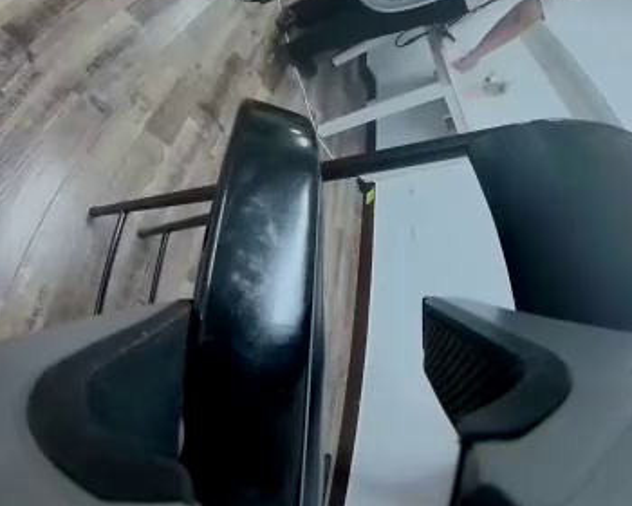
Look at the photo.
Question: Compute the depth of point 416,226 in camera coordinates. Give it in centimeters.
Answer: 152.4 centimeters

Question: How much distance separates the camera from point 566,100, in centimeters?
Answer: 109.7 centimeters

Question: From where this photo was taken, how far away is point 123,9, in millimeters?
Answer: 542 millimeters

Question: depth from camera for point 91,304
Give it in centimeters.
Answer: 58.1 centimeters

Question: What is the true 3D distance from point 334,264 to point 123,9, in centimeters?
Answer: 143.6 centimeters

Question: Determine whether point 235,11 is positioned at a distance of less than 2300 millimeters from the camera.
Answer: yep

